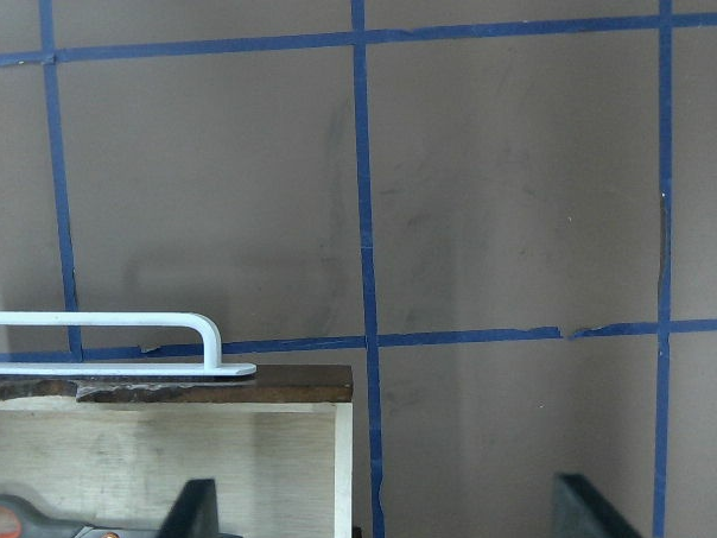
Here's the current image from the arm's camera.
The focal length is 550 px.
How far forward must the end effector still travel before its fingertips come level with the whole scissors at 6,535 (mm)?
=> 171
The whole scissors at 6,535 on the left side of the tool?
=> Yep.
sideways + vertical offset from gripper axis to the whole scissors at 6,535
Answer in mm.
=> left 220 / down 113
